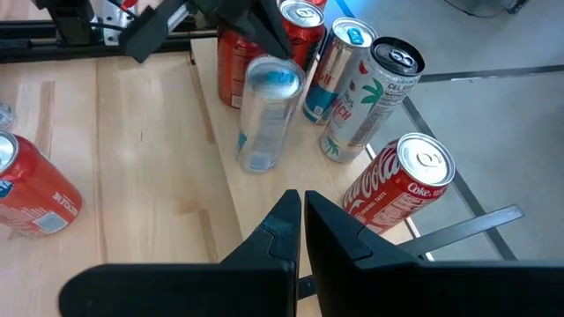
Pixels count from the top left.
Tell me if point column 77, row 21 is beyond 24 cm from the camera. Return a boolean.
true
Tell me if point column 222, row 77 is beyond 10 cm from the camera. Return a boolean.
true
Tell me if point column 530, row 172 is beyond 360 cm from the camera. Return a boolean.
false
